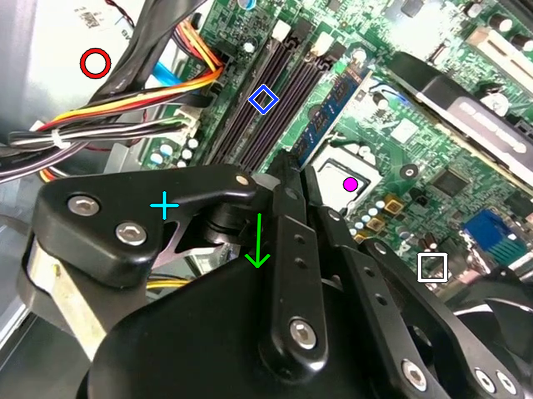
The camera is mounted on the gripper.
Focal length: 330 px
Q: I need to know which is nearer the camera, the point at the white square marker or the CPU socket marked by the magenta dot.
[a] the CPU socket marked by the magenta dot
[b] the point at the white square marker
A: a
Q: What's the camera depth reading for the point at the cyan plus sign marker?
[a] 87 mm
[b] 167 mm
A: a
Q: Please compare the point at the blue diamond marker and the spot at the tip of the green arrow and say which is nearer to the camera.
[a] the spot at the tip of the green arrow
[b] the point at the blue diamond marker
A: a
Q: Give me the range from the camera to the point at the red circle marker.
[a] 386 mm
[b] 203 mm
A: b
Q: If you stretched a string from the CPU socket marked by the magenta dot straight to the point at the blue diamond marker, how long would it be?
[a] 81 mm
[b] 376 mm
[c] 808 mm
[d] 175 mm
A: a
